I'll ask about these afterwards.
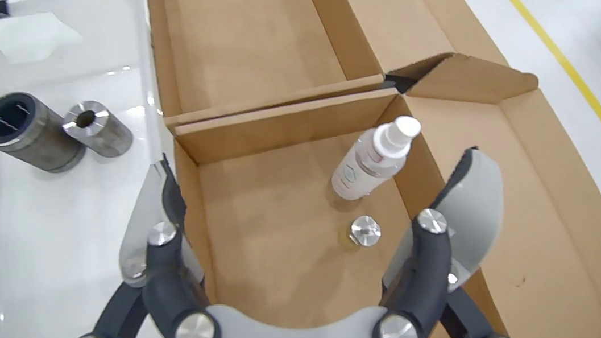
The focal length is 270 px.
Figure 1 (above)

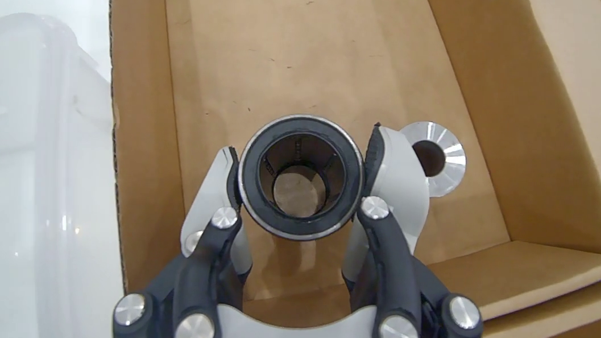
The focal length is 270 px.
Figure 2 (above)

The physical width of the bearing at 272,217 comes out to 48 mm.
